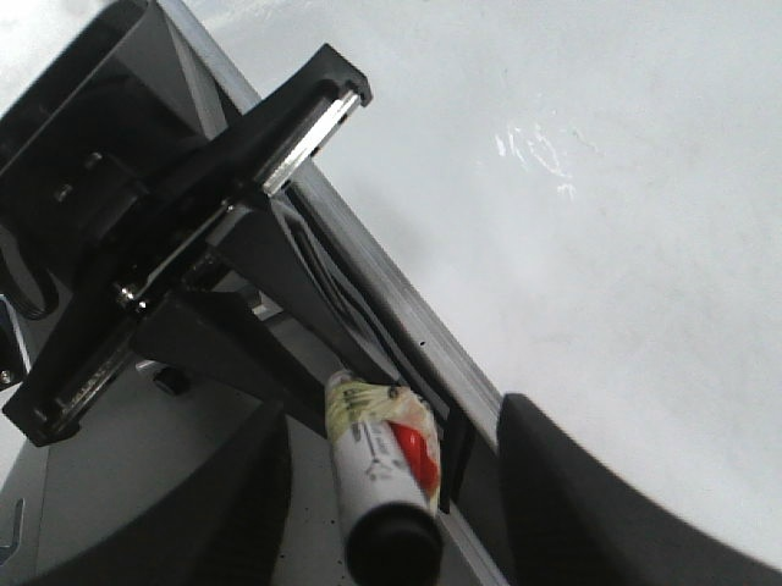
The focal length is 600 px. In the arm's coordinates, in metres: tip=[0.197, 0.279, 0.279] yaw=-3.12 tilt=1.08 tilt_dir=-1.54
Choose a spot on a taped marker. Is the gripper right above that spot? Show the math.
Taped marker: at (374, 470)
Where the gripper would land: (399, 442)
Error right in the image ≈ -0.004 m
Error up in the image ≈ -0.011 m
Image right, in the arm's axes = (cos(yaw), sin(yaw)) = (cos(-3.12), sin(-3.12)) = (-1.000, -0.022)
Image up, in the arm's axes = (-sin(yaw), cos(yaw)) = (0.022, -1.000)
Move = error right * image right + error up * image up = -0.004 * (-1.000, -0.022) + (-0.011) * (0.022, -1.000) = (0.004, 0.011) m
New position = tip + move = (0.197, 0.279) + (0.004, 0.011) = (0.201, 0.290) m
Length of the move = sqrt(0.004^2 + 0.011^2) = 0.012 m
Lined up (within 0.02 m)? 0.012 < 0.02, so yes
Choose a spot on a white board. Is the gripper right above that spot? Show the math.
White board: at (587, 208)
Where the gripper would land: (399, 442)
Error right in the image ≈ 0.085 m
Error up in the image ≈ 0.144 m
Image right, in the arm's axes = (cos(yaw), sin(yaw)) = (cos(-3.12), sin(-3.12)) = (-1.000, -0.022)
Image up, in the arm's axes = (-sin(yaw), cos(yaw)) = (0.022, -1.000)
Move = error right * image right + error up * image up = 0.085 * (-1.000, -0.022) + 0.144 * (0.022, -1.000) = (-0.082, -0.146) m
New position = tip + move = (0.197, 0.279) + (-0.082, -0.146) = (0.115, 0.133) m
Length of the move = sqrt((-0.082)^2 + (-0.146)^2) = 0.167 m
Lined up (within 0.02 m)? 0.167 >= 0.02, so no
